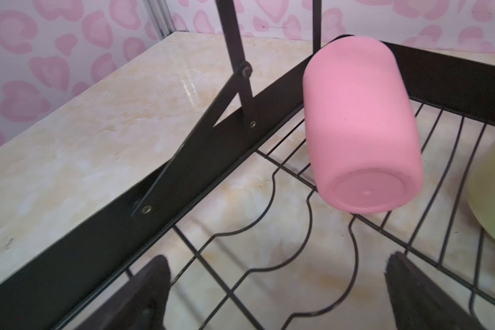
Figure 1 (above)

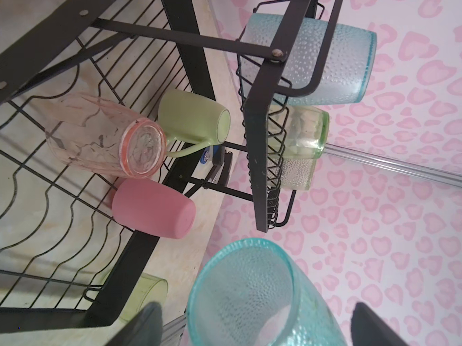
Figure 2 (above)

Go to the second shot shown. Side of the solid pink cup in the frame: left.
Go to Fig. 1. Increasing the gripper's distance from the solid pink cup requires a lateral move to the left.
